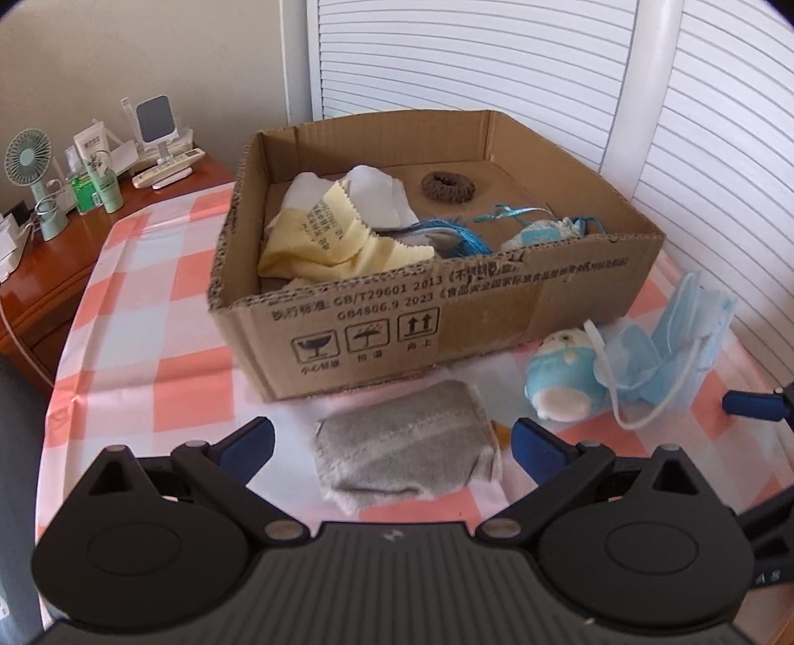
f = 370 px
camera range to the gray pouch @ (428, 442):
16.2 cm.
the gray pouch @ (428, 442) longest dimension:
8.6 cm.
